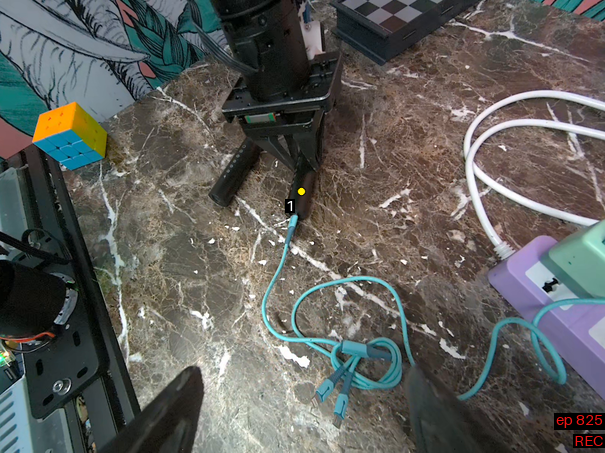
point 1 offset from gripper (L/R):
0.003 metres left
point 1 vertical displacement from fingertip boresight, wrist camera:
0.002 metres up
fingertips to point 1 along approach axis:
0.203 metres
